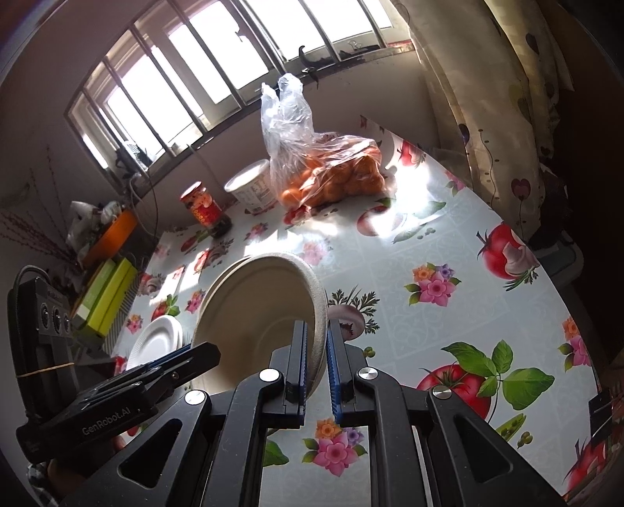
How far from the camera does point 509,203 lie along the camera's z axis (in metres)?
0.330

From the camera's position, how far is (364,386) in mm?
74

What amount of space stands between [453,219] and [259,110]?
55.6 cm

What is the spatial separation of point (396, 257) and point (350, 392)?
223mm

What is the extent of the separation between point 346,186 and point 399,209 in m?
0.105

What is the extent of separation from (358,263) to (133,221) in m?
0.832

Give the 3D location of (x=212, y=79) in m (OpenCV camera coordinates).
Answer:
(-0.300, -0.566, 0.522)

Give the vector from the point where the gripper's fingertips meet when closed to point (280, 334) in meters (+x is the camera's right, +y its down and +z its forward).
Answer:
(-0.026, 0.019, 0.057)

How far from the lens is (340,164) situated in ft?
1.201

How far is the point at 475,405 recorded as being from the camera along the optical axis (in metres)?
0.134

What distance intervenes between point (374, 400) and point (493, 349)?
0.537 ft

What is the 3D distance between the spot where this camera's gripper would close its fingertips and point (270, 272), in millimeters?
70

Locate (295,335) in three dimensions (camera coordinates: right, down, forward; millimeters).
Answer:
(-7, 32, 106)

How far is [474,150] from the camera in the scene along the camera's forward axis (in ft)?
1.092

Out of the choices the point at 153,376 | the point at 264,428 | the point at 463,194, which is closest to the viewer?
the point at 264,428

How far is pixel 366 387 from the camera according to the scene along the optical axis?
0.073 metres

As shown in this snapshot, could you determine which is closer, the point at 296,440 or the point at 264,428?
the point at 264,428

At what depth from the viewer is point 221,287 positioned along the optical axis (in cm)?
19.0

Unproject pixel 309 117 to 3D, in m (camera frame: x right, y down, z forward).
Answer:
(-0.002, -0.203, 0.287)

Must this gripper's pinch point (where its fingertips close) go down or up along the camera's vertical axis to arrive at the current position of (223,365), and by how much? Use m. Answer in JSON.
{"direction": "down", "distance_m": 0.046}

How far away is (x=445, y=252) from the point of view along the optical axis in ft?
0.796

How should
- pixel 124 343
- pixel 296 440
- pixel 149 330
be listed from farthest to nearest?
pixel 124 343 → pixel 149 330 → pixel 296 440

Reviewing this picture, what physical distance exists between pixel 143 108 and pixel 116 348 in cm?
73.5

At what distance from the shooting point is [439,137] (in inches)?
21.74

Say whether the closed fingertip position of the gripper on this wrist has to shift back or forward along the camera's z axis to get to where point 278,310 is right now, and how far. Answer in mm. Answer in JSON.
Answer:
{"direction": "forward", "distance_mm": 60}

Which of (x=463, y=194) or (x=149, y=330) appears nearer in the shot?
(x=463, y=194)
